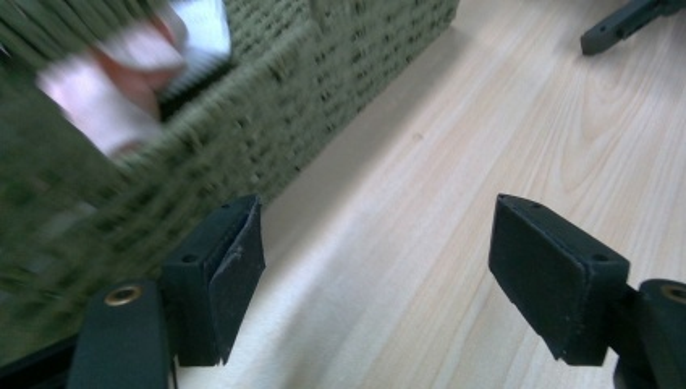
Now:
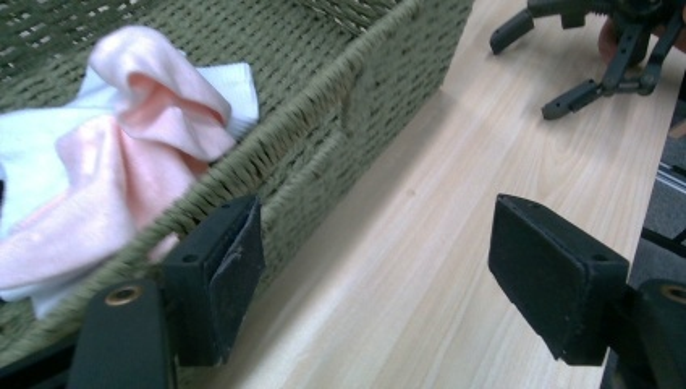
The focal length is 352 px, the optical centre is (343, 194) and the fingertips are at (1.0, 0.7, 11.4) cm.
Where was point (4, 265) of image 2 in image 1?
out of view
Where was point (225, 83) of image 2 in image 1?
[193, 19]
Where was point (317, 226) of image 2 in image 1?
[298, 172]
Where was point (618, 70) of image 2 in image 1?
out of view
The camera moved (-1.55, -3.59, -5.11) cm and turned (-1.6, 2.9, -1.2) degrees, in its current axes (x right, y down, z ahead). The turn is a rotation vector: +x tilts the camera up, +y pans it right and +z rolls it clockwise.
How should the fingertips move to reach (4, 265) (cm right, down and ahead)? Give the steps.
Same point in image 1: out of view, so can't triangulate
Depth by eye ~ 12.1 cm
Right of the camera ~ -11.8 cm
Down from the camera ~ 2.4 cm
Offset = (right, down, depth) - fingertips = (-11.8, 2.4, 12.1) - (1.0, 0.7, 11.4) = (-12.8, 1.7, 0.7) cm
Between the fingers? no
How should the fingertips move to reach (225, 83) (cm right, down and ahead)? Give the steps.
Same point in image 1: (193, 19)
Lens distortion: small
Without the rotation = (193, 19) rotated by (1.6, -2.9, 1.2) degrees = (173, -1)
Shift in y = -1 - 83 = -84 px
Pixels from centre = -1 - 194 = -195 px
Depth = (focal length * move down - pixels from centre * move ahead) / shift = (352 * (-3.59) - (-195) * (-5.11)) / (-84) = (-1263.68 - 996.45) / (-84) = -2260.13 / (-84) = 26.9 cm
Right of the camera = (x - centre x) * depth / focal length = (225 - 343) * 26.9 / 352 = -9.0 cm
Down from the camera = (y - centre y) * depth / focal length = (83 - 194) * 26.9 / 352 = -8.5 cm
Offset = (right, down, depth) - fingertips = (-9.0, -8.5, 26.9) - (1.0, 0.7, 11.4) = (-10.0, -9.2, 15.5) cm
Between the fingers? no
